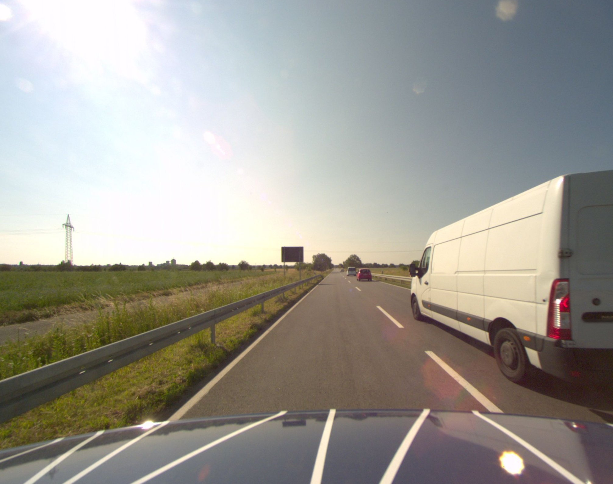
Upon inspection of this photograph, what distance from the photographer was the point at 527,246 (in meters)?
2.97

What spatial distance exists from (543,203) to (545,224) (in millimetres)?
294

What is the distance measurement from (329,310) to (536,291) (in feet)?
27.5

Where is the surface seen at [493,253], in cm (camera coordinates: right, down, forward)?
(264, 15, 367)

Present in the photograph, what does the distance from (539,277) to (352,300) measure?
11350mm

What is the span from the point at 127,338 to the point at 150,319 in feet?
2.69

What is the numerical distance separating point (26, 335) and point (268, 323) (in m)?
6.22

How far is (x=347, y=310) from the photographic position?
1051cm

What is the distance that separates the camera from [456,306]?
15.3ft

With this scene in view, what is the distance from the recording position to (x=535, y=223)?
292cm

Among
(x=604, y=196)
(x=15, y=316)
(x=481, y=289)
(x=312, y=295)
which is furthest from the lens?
(x=312, y=295)

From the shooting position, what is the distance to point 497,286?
345 cm

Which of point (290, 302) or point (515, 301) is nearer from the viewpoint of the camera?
point (515, 301)

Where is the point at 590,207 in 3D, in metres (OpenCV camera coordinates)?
(2.50, -0.30, 2.25)

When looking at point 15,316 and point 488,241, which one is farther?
point 15,316

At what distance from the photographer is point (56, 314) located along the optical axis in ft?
34.0

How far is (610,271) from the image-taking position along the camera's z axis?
1949 mm

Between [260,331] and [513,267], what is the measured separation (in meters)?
5.90

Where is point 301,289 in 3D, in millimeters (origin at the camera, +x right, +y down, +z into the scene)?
(-311, 3670, 20956)

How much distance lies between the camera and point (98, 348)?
5779mm

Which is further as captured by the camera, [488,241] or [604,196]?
[488,241]

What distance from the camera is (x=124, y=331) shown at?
6493 mm

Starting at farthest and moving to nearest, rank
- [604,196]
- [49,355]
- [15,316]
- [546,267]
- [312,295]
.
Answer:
[312,295] → [15,316] → [49,355] → [546,267] → [604,196]
